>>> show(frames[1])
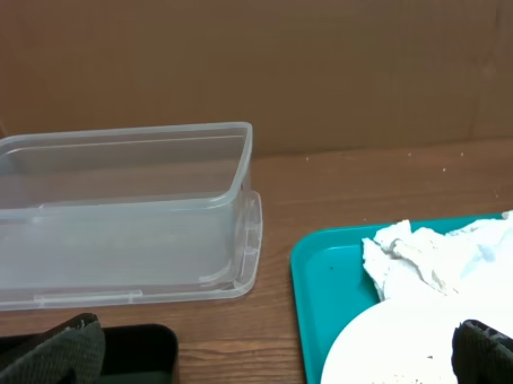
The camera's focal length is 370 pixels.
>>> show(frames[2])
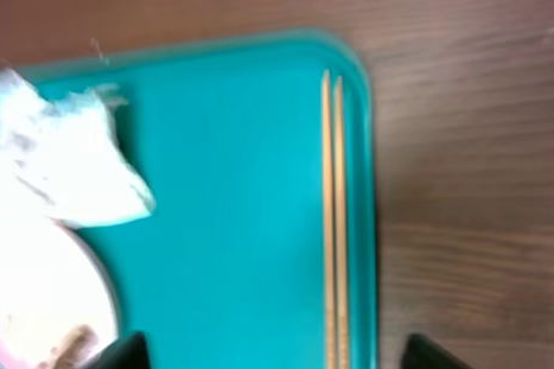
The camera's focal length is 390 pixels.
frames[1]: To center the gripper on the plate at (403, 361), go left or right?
right

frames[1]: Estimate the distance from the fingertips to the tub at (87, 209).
approximately 253 mm

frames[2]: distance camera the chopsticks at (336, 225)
approximately 278 mm

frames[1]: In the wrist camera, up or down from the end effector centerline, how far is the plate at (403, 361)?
down: 138 mm

